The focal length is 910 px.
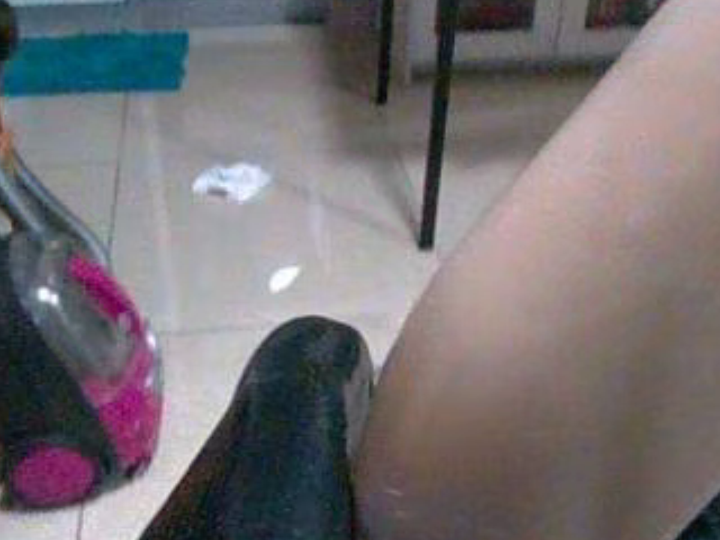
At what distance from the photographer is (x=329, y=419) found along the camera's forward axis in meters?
0.067

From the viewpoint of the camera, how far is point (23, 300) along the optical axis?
3.091 ft

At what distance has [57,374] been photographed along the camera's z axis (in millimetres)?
955

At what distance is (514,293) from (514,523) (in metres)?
0.015

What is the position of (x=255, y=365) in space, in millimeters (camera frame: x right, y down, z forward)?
(-9, 8, 81)

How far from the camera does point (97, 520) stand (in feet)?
3.377

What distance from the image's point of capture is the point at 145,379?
103.8cm

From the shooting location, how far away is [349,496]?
0.063 metres

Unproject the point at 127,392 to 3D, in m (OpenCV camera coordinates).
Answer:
(-0.257, 0.135, 1.006)

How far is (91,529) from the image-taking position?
1018 mm

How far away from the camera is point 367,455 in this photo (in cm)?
6.4

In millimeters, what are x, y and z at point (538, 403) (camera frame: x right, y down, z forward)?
(11, 8, 57)

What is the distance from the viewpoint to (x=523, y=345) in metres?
0.057
